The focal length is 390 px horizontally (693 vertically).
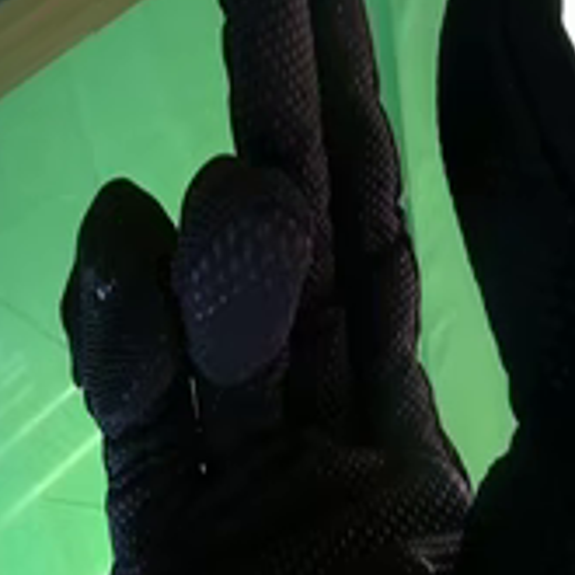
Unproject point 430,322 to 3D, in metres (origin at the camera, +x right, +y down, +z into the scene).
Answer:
(0.349, 0.049, 0.986)

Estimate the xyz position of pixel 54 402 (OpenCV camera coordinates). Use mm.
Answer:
(-459, 127, 743)

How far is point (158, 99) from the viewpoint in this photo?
76.4 centimetres

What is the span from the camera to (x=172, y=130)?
778 mm

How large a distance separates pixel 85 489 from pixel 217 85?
0.541 meters

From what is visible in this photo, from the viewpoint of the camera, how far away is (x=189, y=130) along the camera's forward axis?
2.596ft

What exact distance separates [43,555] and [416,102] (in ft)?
3.116

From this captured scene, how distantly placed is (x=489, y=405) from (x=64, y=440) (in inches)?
40.94

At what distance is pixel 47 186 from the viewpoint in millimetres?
706

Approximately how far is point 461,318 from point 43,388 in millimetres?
954

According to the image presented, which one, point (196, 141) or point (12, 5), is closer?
point (12, 5)

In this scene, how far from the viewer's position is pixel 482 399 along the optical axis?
1070 millimetres

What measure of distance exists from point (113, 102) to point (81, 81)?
0.188 ft

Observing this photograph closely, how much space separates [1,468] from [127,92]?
473 millimetres

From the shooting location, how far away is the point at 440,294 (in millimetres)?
982

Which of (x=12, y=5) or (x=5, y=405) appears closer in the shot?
(x=12, y=5)

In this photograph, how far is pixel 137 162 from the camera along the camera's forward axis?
0.759 meters

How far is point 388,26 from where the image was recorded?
0.852 meters

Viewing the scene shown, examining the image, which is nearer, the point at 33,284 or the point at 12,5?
the point at 12,5

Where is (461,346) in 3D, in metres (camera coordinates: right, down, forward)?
(0.442, 0.086, 1.025)

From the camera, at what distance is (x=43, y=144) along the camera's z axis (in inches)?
27.43
